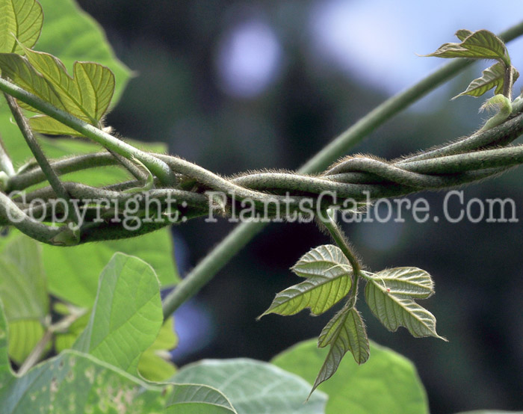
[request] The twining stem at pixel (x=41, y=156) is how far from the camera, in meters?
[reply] 0.302
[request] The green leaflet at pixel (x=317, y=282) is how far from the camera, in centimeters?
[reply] 30.7
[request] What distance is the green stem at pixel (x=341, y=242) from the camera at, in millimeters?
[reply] 301
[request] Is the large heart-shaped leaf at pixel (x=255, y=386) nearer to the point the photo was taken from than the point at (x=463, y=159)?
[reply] No.
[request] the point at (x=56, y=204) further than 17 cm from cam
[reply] Yes.
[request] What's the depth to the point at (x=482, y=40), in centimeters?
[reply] 29.4
